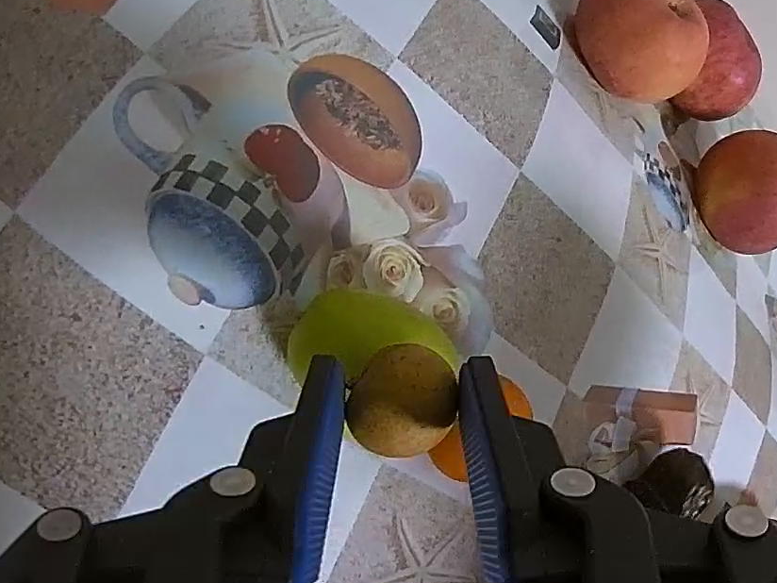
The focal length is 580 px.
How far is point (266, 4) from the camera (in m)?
0.18
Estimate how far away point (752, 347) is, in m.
0.32
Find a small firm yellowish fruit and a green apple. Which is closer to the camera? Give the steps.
Small firm yellowish fruit: at (401, 401), depth ~ 11.3 cm
Green apple: at (356, 325), depth ~ 14.5 cm
Depths: 11.3 < 14.5
Closer: small firm yellowish fruit
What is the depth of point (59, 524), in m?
0.06
